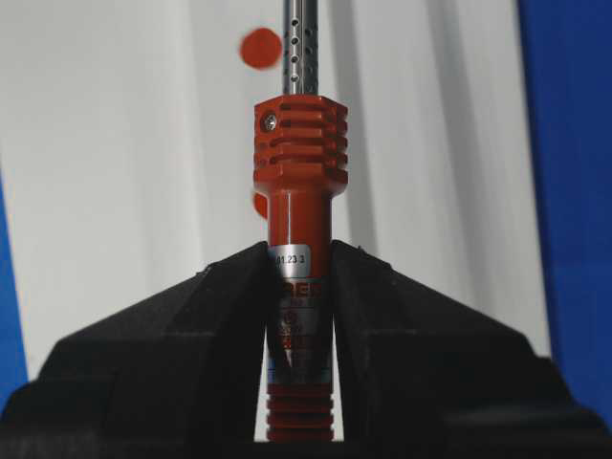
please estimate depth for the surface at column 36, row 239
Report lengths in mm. 257mm
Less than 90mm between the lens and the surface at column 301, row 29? nope
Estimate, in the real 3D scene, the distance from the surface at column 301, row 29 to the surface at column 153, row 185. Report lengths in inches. 4.8in
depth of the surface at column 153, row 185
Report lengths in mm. 257mm
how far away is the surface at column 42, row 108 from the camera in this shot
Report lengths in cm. 25.7cm
